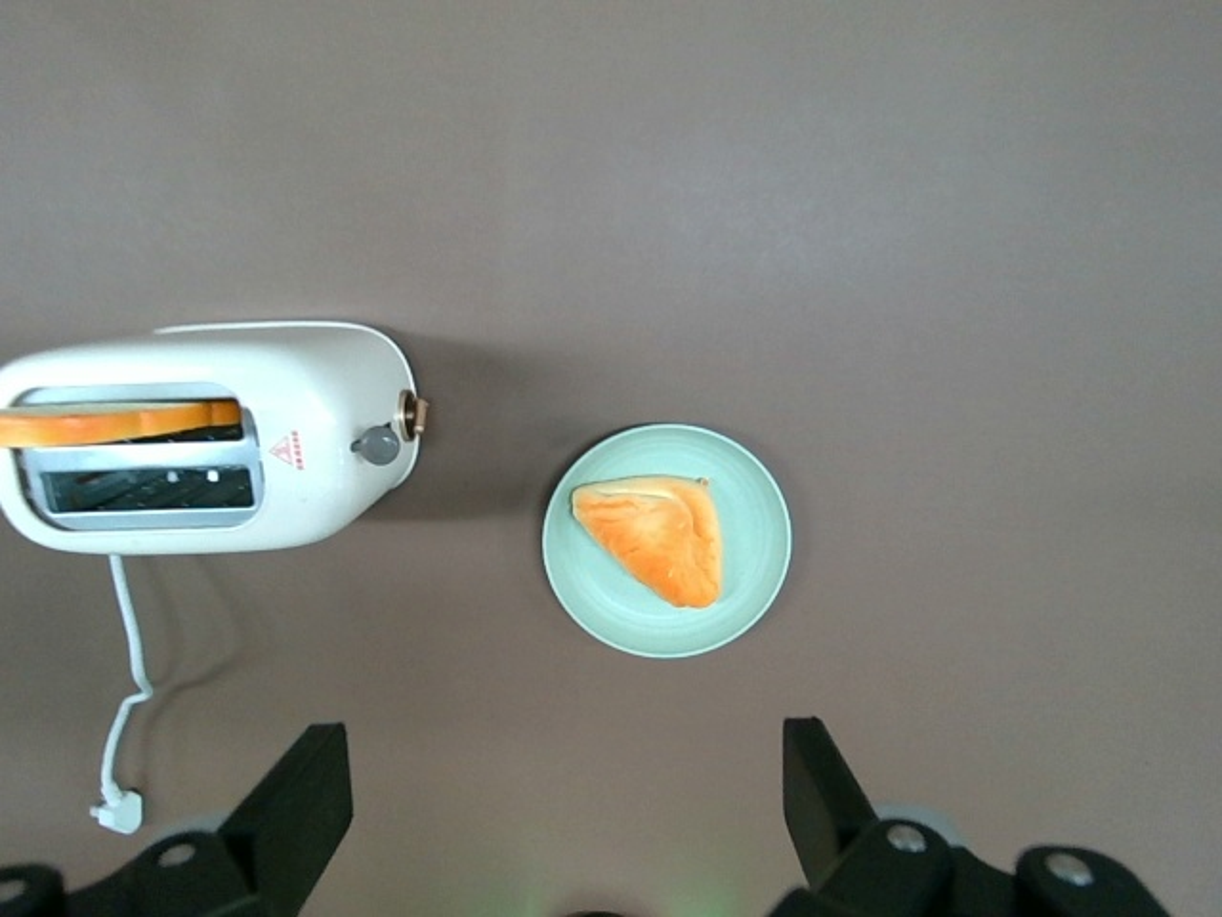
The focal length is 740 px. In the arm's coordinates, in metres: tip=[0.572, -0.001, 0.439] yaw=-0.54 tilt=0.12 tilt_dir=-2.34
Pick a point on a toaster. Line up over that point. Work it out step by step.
Toaster: pixel (319, 438)
Spot straight below the gripper: (623, 392)
Error right in the image ≈ -0.175 m
Error up in the image ≈ 0.001 m
Image right, in the arm's axes = (cos(yaw), sin(yaw)) = (cos(-0.54), sin(-0.54)) = (0.858, -0.514)
Image up, in the arm's axes = (-sin(yaw), cos(yaw)) = (0.514, 0.858)
Move = error right * image right + error up * image up = -0.175 * (0.858, -0.514) + 0.001 * (0.514, 0.858) = (-0.150, 0.091) m
New position = tip + move = (0.572, -0.001) + (-0.150, 0.091) = (0.422, 0.090) m
Distance to move = sqrt((-0.150)^2 + 0.091^2) = 0.175 m
Lined up to begin with (within 0.02 m)? 0.175 >= 0.02, so no
